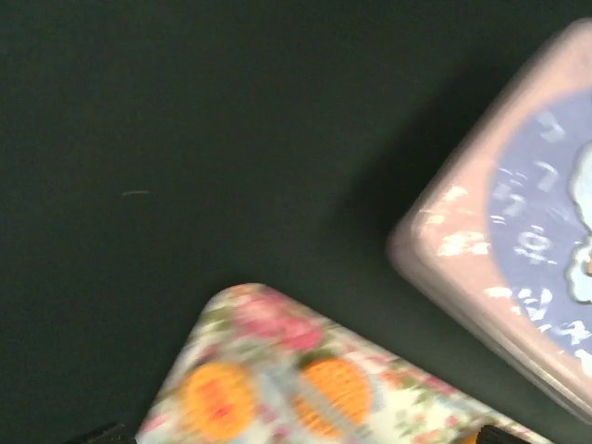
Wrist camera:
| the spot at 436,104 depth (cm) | 30 |
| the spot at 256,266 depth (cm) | 28 |
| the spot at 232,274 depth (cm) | 28 |
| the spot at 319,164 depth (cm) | 29 |
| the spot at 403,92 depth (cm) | 30 |
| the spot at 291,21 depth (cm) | 32 |
